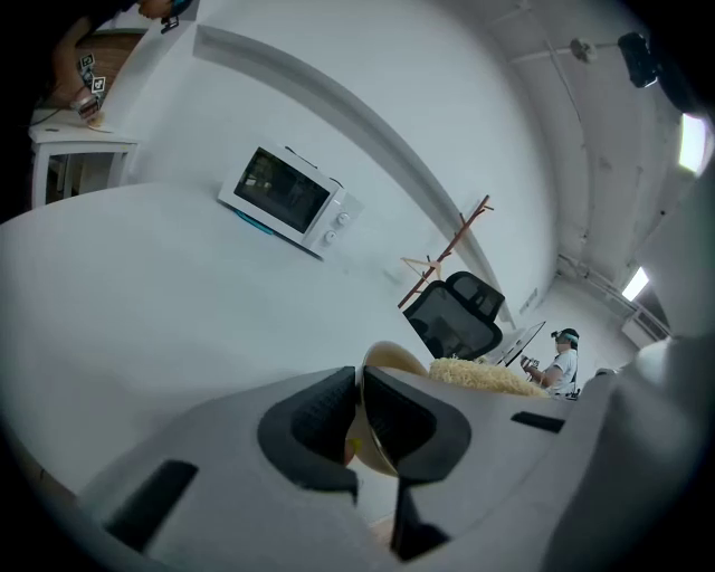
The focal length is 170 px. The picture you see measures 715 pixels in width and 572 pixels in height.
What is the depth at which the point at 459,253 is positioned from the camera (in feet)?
4.738

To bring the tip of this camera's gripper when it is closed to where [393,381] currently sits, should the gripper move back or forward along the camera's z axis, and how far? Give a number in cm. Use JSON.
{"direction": "back", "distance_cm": 2.6}

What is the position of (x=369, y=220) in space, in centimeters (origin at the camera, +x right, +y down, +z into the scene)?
(7.4, -43.3, 108.6)

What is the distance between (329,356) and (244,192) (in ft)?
1.771

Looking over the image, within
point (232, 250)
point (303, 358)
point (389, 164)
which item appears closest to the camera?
point (303, 358)

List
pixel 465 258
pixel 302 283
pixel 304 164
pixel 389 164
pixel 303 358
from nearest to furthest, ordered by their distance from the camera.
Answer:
1. pixel 303 358
2. pixel 302 283
3. pixel 304 164
4. pixel 389 164
5. pixel 465 258

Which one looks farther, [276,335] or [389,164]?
[389,164]

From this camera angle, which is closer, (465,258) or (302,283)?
(302,283)

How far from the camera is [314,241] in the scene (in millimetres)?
562

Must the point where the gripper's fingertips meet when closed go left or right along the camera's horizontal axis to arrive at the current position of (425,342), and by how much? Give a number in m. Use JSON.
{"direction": "right", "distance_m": 0.350}

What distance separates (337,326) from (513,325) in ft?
13.080

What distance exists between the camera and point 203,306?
175mm

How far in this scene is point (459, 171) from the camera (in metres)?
0.920

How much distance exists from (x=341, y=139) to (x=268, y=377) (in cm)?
113.6

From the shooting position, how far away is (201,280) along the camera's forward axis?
7.82 inches

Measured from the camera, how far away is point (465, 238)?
1.349m

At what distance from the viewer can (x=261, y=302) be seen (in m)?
0.261

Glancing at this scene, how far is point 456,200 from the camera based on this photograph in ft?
3.358

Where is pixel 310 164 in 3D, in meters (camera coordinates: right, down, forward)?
(-0.148, -0.373, 0.446)

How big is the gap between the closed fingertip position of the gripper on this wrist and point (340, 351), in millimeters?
193

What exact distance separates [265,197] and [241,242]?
0.205 meters

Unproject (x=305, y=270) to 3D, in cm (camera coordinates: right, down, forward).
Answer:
(-14.9, -4.1, 46.4)

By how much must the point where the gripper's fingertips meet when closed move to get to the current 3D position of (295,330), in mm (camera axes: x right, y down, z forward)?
(-110, 20, 152)

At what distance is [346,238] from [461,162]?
965mm

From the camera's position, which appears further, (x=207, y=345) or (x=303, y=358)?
(x=303, y=358)

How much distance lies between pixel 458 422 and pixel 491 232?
176.8cm

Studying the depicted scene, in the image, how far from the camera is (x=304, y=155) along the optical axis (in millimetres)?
787
